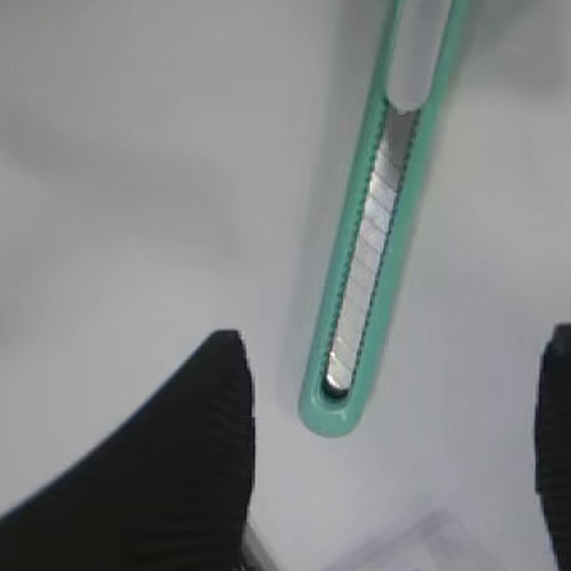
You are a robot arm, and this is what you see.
Input: How big is the gap between the gripper tips and the teal knife seen at 391,159?
Output: roughly 6.3 cm
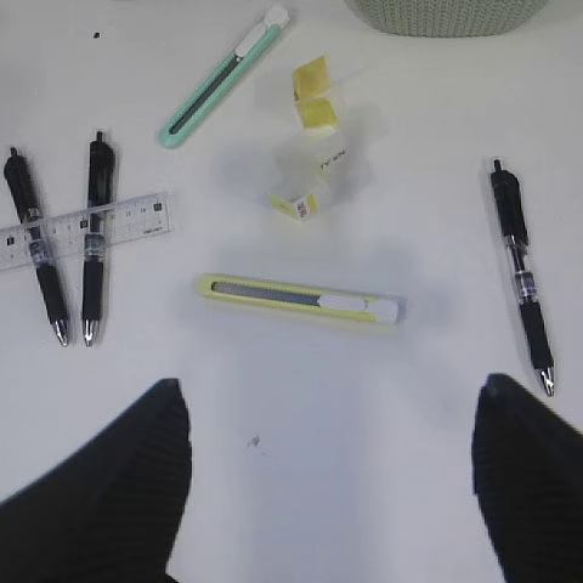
Input: How big is the gap between the gripper tips and the yellow knife seen at 300,300?
Output: roughly 24.8 cm
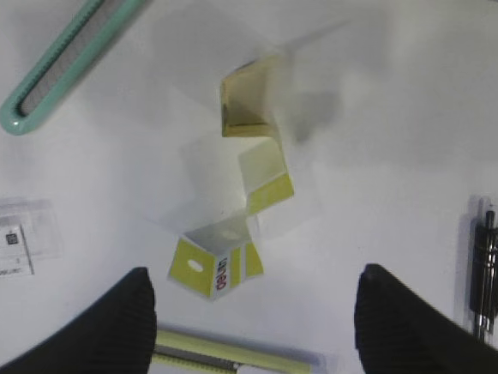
Input: How big is the gap between the gripper tips and the yellow knife seen at 238,361?
Output: roughly 11.0 cm
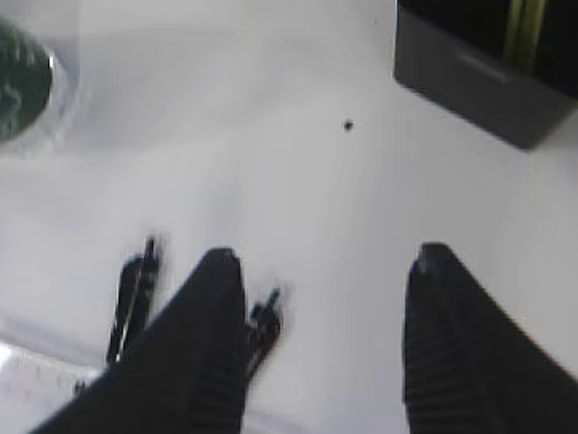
Input: How big is the gap between the gripper tips and the ruler seen at 12,367?
Output: roughly 28.7 cm
